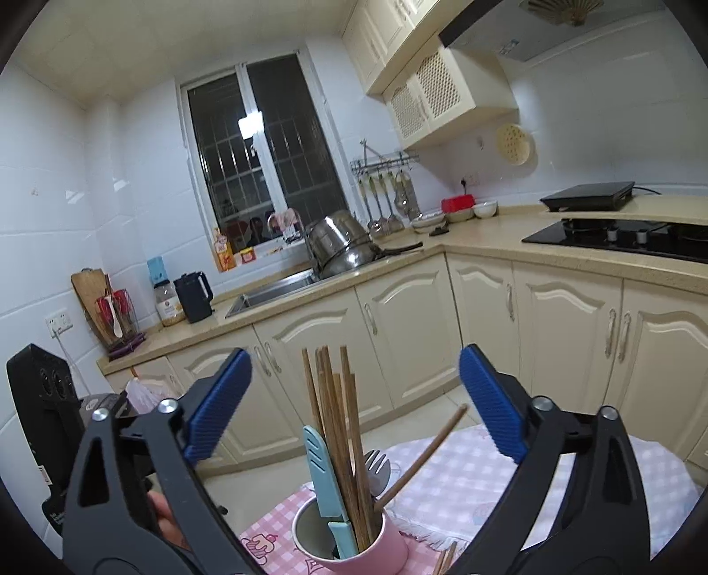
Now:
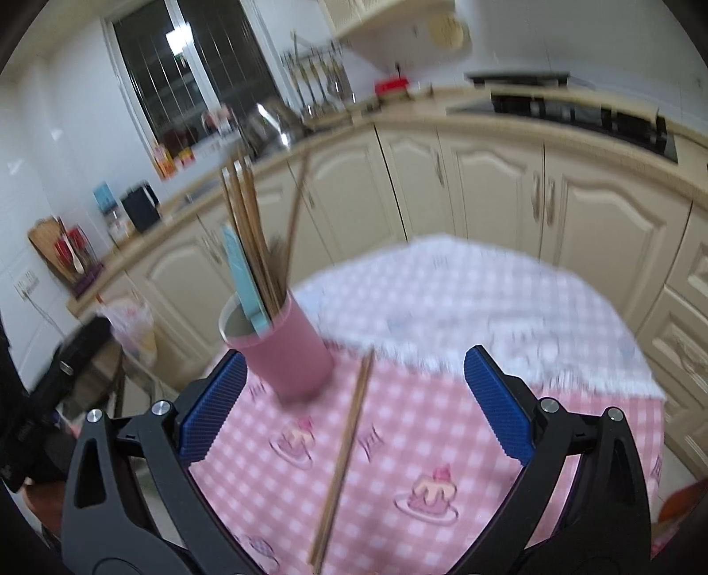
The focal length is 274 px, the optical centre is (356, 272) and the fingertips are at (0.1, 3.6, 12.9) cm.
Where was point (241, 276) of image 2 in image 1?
[322, 477]
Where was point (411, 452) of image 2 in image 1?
out of view
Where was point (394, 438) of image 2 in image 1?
out of view
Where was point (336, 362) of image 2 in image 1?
[412, 555]
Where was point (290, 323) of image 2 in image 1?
[380, 543]
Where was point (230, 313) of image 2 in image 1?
[303, 506]
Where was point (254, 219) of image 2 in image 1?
[353, 437]
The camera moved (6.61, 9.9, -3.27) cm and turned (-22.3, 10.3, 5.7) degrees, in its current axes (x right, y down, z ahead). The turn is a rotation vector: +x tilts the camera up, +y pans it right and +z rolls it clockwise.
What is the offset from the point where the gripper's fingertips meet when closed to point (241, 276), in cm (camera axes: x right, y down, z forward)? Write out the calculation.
Match in image 1: (322, 477)
Lens distortion: too large to triangulate
Depth by eye: about 26.1 cm
Right of the camera: about -11.7 cm
Down from the camera: about 0.4 cm
Offset = (right, down, depth) - fingertips = (-11.7, 0.4, 26.1) - (0.1, 3.6, 12.9) = (-11.8, -3.2, 13.2) cm
If I closed now, would that point be between the fingertips? no
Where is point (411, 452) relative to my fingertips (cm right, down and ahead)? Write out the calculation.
Match in image 1: out of view, so can't triangulate
Depth by eye: about 19.9 cm
Right of the camera: about 4.8 cm
Down from the camera: about 15.9 cm
Offset = (right, down, depth) - fingertips = (4.8, 15.9, 19.9) - (0.1, 3.6, 12.9) = (4.7, 12.3, 7.0) cm
If I closed now, would that point be between the fingertips? no
